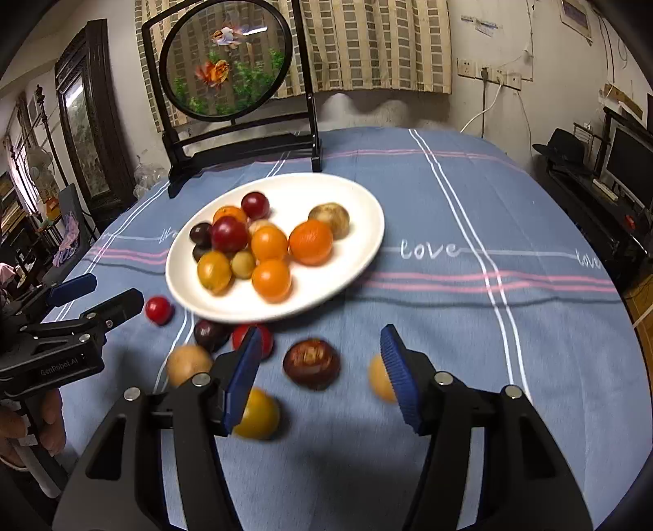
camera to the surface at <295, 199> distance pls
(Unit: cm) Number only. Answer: 34.8
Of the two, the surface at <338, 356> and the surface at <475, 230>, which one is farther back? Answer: surface at <475, 230>
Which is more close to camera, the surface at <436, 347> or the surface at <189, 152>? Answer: surface at <436, 347>
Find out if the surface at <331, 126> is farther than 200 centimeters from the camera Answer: No.
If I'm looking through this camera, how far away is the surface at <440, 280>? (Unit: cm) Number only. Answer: 22.1
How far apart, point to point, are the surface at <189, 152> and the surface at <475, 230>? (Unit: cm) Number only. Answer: 143.1
